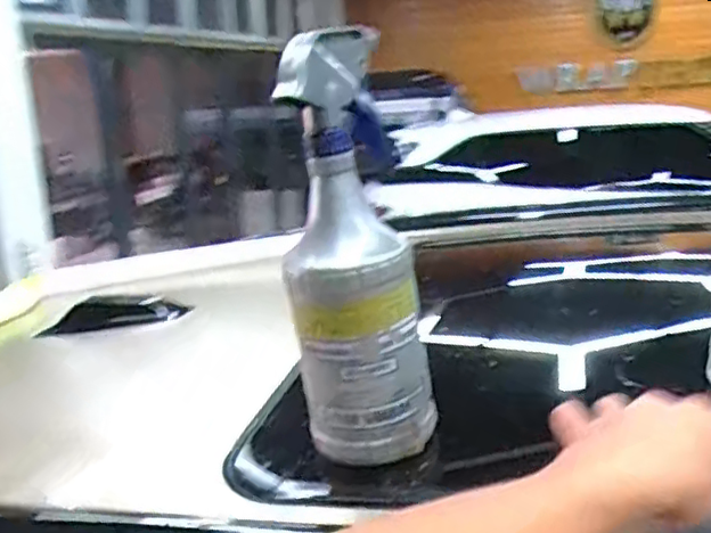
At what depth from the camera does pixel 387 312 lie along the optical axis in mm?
486

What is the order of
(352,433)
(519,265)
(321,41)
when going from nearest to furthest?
(321,41)
(352,433)
(519,265)

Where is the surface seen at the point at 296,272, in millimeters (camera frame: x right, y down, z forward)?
(-40, 4, 488)

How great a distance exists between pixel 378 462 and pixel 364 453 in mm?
15

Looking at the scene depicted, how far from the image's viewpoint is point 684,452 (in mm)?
335

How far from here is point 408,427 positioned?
516mm

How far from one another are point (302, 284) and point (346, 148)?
9.7cm

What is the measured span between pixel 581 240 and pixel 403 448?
1.079 m

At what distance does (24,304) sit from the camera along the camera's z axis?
4.620 feet

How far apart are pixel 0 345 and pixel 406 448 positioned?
3.281 ft

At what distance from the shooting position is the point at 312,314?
486mm

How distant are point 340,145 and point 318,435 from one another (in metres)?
0.210

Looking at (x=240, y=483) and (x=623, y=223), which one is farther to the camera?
(x=623, y=223)

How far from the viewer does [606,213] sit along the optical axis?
4.784ft

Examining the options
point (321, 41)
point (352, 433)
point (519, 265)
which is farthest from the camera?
point (519, 265)

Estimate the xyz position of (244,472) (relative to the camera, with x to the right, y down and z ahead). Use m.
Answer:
(-0.083, 0.153, 0.538)

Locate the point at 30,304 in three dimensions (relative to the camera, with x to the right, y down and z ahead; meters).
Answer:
(-0.641, 0.075, 1.421)

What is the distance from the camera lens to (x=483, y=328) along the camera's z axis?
1.442 m

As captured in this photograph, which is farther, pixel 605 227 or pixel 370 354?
pixel 605 227

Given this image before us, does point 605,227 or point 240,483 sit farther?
point 605,227

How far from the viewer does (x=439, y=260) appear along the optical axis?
1.397 metres

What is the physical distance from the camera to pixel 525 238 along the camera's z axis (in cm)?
144.3

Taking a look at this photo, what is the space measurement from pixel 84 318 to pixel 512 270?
0.811 meters
